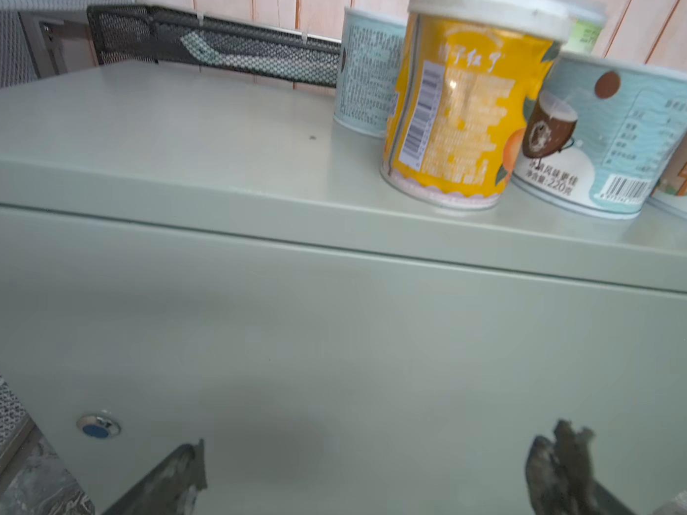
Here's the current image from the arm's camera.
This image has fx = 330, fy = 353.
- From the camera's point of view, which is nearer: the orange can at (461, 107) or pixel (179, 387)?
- the orange can at (461, 107)
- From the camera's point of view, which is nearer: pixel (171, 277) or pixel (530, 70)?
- pixel (530, 70)
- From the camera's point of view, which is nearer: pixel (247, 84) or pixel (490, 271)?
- pixel (490, 271)
